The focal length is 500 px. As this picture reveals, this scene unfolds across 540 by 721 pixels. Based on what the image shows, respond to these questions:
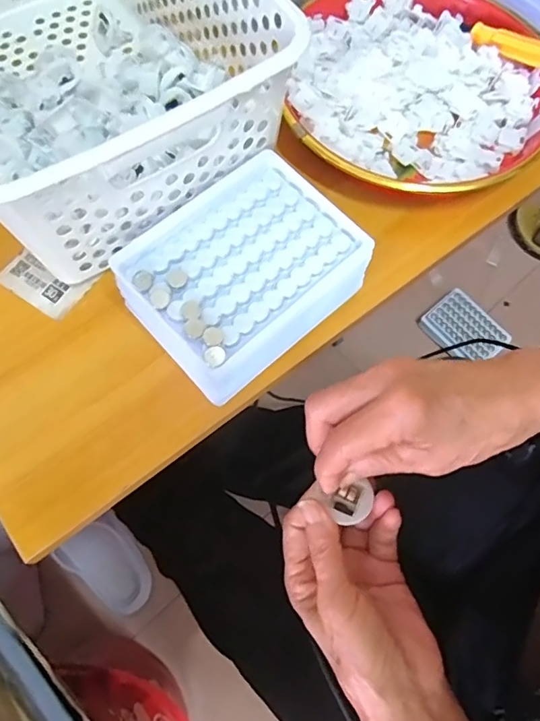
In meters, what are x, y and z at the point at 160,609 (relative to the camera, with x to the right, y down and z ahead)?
(-0.158, 0.359, 0.716)

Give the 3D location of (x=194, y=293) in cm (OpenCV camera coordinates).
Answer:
(-4.4, -3.9, 28.6)

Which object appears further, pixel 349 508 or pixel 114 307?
pixel 114 307

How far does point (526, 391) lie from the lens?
0.832 ft

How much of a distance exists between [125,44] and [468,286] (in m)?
0.701

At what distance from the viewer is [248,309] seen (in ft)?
0.949

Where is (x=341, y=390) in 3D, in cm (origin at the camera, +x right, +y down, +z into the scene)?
(3.8, 1.6, 26.4)

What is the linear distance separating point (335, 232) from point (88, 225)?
0.490ft

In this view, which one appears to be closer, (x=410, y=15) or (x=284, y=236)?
(x=284, y=236)

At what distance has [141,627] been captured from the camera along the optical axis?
71.2 centimetres

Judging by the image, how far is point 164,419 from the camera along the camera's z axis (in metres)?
0.310

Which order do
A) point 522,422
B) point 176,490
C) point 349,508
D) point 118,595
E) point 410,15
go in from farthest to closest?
point 118,595
point 176,490
point 410,15
point 349,508
point 522,422

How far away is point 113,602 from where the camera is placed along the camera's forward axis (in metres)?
0.710

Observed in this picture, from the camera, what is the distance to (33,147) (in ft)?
1.134

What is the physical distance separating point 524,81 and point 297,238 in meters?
0.259

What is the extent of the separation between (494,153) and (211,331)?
0.274m

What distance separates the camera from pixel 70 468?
0.296 meters

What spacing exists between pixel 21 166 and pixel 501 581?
445 millimetres

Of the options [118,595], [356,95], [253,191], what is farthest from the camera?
[118,595]

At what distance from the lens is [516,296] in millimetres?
915

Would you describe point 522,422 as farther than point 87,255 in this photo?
No

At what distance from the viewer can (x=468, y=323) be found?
0.867 meters

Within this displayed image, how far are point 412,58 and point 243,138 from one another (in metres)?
0.186
